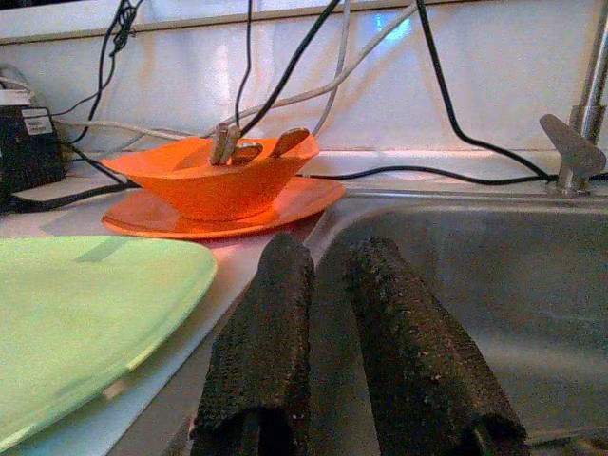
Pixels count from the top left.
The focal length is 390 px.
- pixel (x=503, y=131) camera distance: 44.7 cm
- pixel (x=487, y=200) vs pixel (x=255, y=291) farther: pixel (x=487, y=200)
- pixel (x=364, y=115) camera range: 47.6 cm
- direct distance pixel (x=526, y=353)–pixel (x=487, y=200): 17.3 cm
